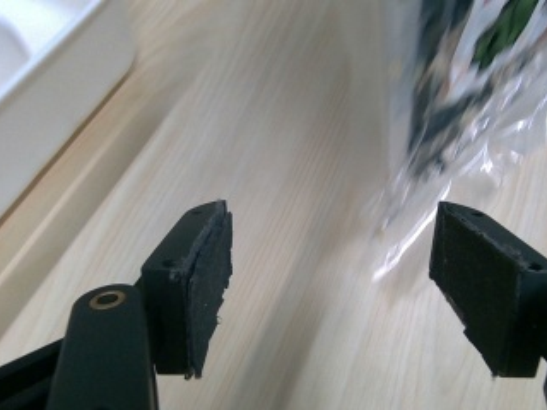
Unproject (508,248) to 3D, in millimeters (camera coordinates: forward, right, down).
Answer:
(71, 47, 9)

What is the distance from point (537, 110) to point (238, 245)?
0.178 metres

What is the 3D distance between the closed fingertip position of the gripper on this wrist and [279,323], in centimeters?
6.0

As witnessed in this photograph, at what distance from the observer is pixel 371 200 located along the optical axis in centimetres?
17.6

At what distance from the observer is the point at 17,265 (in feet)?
0.518

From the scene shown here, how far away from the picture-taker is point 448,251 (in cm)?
9.0

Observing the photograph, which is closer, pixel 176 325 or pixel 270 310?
pixel 176 325

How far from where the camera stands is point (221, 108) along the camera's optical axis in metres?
0.191

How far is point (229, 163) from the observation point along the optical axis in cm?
18.0

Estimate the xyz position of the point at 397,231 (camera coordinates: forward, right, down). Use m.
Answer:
(0.170, 0.058, 0.012)

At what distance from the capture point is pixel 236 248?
0.164 metres

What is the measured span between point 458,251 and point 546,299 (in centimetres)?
2.3

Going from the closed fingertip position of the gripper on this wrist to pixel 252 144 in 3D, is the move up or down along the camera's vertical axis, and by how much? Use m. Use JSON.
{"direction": "up", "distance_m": 0.037}

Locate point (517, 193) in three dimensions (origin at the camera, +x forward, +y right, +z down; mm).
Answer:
(181, 125, -6)

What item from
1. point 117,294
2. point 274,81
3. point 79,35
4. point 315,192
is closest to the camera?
point 117,294

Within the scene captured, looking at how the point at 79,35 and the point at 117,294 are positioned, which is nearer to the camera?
the point at 117,294

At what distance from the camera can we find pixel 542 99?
7.62 inches

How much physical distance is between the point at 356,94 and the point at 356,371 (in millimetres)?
138

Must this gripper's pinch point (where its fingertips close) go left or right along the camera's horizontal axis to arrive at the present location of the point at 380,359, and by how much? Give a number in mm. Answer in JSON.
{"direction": "right", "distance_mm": 26}

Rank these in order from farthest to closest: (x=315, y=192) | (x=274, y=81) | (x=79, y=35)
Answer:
(x=274, y=81)
(x=315, y=192)
(x=79, y=35)

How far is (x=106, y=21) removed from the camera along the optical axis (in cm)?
15.4

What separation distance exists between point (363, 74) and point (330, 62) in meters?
0.019

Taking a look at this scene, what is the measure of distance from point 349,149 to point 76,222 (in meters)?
0.130

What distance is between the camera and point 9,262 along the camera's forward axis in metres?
0.158

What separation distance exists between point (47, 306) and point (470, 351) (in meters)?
0.175

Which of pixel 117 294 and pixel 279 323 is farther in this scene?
pixel 279 323

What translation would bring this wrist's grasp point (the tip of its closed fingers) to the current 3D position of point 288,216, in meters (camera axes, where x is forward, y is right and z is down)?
(0.058, -0.011, -0.002)
